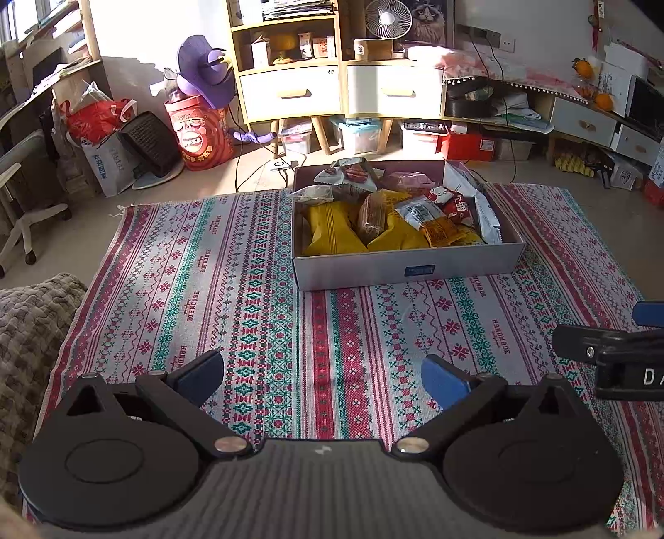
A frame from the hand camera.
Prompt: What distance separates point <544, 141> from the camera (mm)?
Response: 1094 mm.

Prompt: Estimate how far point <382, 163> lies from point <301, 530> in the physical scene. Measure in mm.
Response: 445 mm.

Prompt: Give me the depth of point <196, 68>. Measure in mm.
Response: 904 mm.

